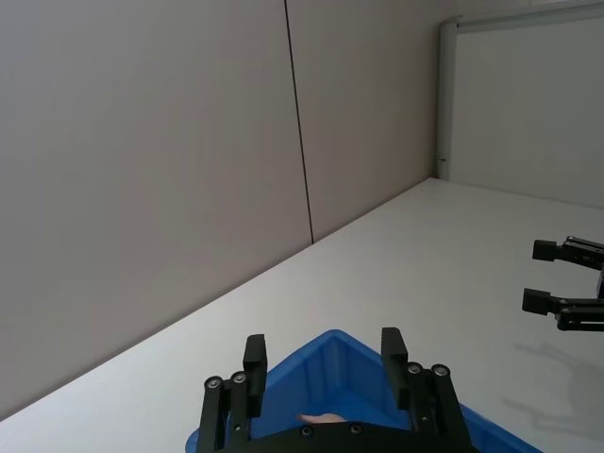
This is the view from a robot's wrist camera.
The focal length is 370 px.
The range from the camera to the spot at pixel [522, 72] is 72.6 cm.
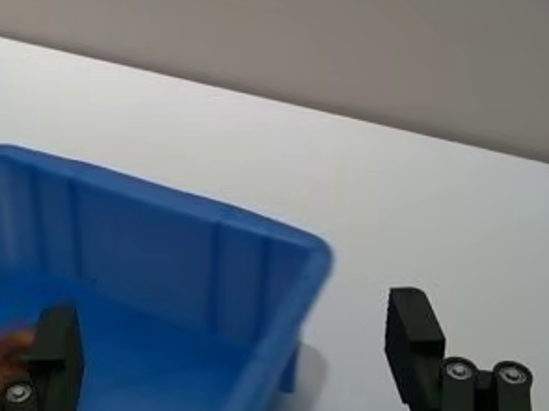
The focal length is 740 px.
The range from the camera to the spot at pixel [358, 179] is 47.6 cm.
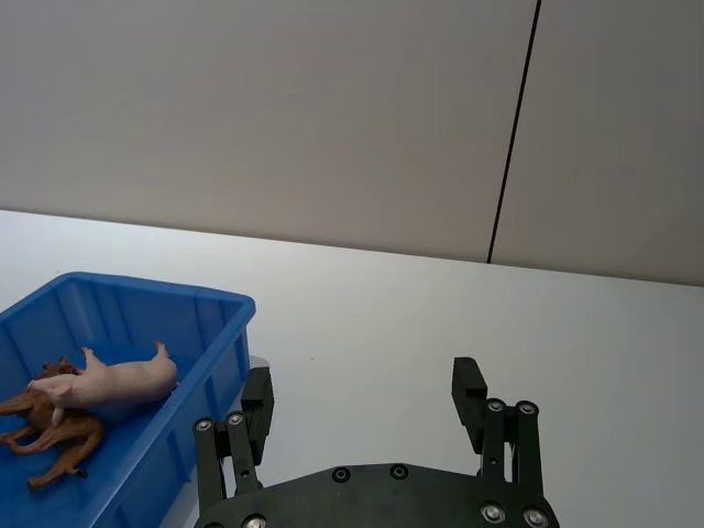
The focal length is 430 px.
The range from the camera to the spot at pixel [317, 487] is 11.4 cm.
